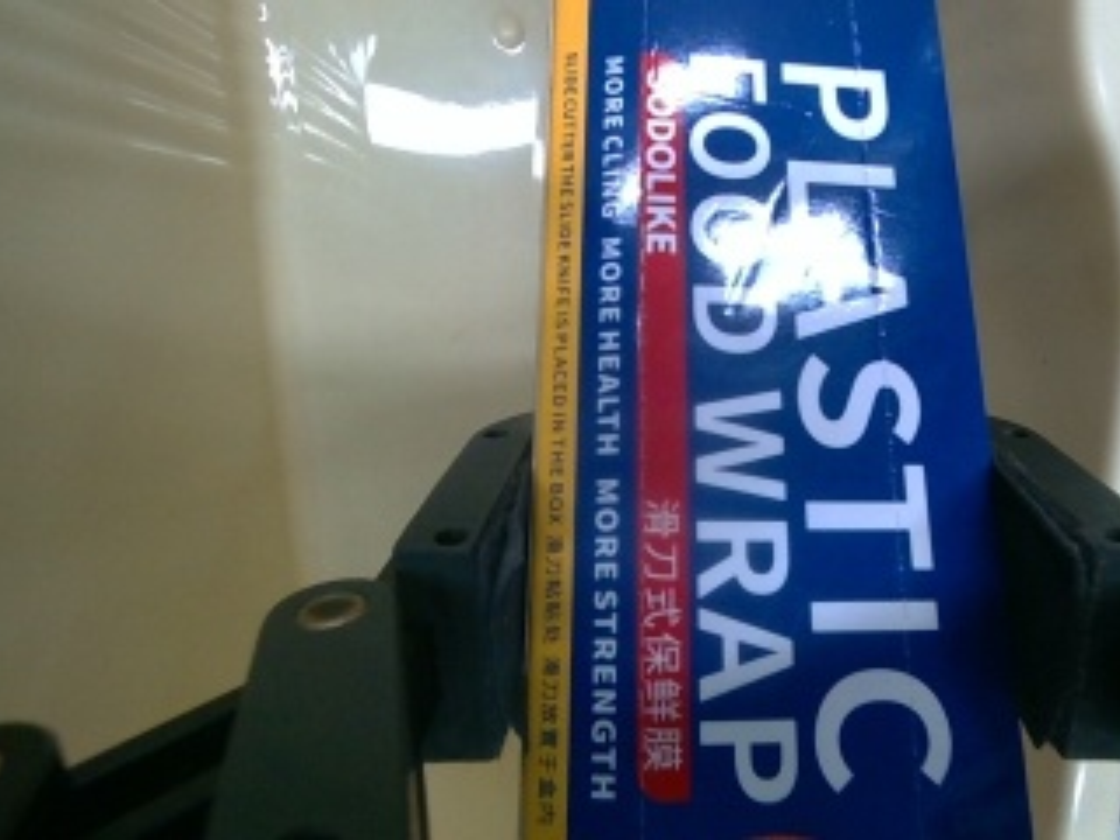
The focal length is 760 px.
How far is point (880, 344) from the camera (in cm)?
8.8
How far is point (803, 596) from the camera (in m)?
0.081
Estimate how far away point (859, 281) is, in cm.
8.9
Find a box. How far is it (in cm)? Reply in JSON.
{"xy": [768, 670], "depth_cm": 7.9}
